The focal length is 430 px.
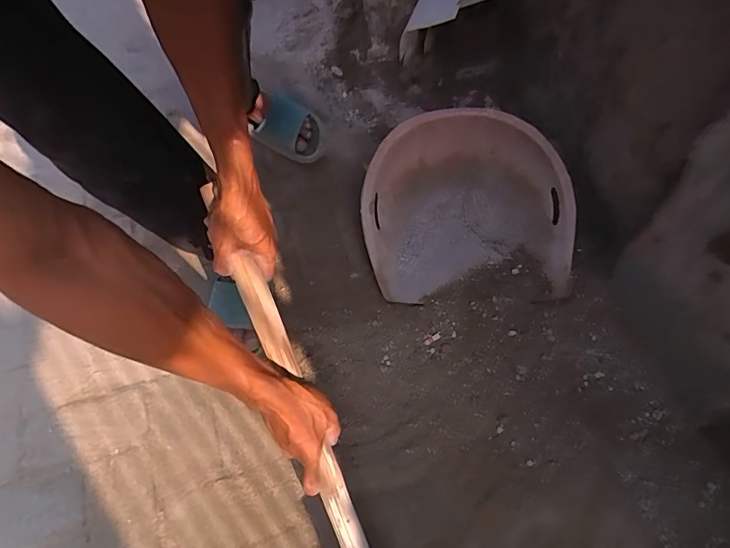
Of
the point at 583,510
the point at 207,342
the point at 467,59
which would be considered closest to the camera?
the point at 207,342

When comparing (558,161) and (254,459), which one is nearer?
(254,459)

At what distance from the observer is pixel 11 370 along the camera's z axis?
2.781ft

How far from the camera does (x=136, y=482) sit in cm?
74.1

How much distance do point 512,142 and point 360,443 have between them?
67.9 cm

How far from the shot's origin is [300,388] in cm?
50.0

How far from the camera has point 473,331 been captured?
2.745ft

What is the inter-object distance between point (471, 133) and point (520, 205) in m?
0.19

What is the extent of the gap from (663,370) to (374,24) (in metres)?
1.06

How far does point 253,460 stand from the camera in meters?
0.75

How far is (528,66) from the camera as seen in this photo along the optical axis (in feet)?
3.19

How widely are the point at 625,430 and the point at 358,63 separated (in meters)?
1.11

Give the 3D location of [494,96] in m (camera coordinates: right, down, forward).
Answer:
(0.340, -0.460, 1.100)

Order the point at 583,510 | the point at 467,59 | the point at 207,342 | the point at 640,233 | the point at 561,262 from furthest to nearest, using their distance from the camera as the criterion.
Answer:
the point at 467,59
the point at 561,262
the point at 640,233
the point at 583,510
the point at 207,342

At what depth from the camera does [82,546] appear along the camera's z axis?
2.306 feet

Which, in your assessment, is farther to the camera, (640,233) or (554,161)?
(554,161)

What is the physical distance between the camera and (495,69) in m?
1.07

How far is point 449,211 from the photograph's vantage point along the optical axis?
3.173 feet

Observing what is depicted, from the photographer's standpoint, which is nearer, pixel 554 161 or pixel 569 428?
pixel 569 428

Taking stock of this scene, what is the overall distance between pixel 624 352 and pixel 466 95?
2.539 feet

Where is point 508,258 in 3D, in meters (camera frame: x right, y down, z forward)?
(0.310, -0.034, 0.906)

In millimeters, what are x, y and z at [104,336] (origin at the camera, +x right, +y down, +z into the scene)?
(-202, 48, 356)

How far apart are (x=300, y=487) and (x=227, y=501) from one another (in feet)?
0.38
